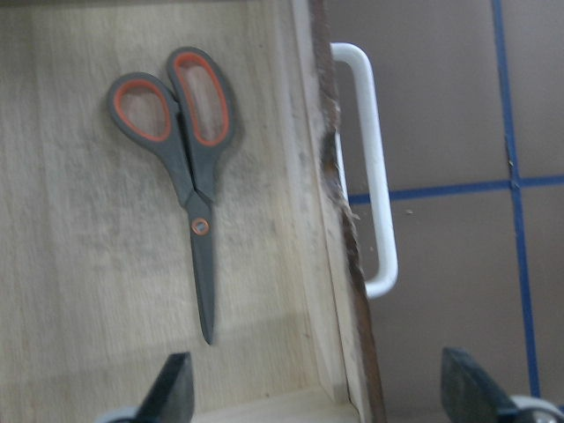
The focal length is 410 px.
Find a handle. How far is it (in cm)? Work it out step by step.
Position in the image: (347, 53)
Opposite edges: (349, 44), (385, 293)
Apparent size = sqrt((385 - 349)^2 + (293 - 44)^2) = 252 px
Physical size: about 16.1 cm
Distance from the camera = focal length * physical size / apparent size = 410 * 16.1 / 252 = 26.2 cm
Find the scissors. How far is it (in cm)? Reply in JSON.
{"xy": [196, 131], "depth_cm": 27.0}
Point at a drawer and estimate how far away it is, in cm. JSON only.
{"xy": [99, 303], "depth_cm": 26.5}
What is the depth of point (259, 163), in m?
0.286
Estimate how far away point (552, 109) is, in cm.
41.5
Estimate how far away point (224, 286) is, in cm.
27.9
